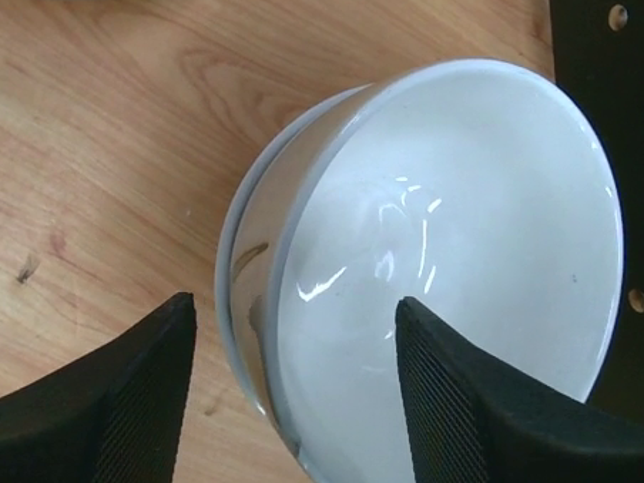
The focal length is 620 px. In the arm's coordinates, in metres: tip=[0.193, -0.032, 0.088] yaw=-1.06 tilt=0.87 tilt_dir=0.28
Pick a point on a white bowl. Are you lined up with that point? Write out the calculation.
White bowl: pixel (429, 191)
Spot straight below the gripper: (236, 273)
Error right in the image ≈ 0.051 m
Error up in the image ≈ 0.030 m
Image right, in the arm's axes = (cos(yaw), sin(yaw)) = (cos(-1.06), sin(-1.06)) = (0.489, -0.872)
Image up, in the arm's axes = (-sin(yaw), cos(yaw)) = (0.872, 0.489)
Move = error right * image right + error up * image up = 0.051 * (0.489, -0.872) + 0.030 * (0.872, 0.489) = (0.051, -0.030) m
Target = tip + move = (0.193, -0.032) + (0.051, -0.030) = (0.244, -0.062) m
Distance to move = sqrt(0.051^2 + (-0.030)^2) = 0.059 m
Lined up (within 0.02 m)? 0.059 >= 0.02, so no
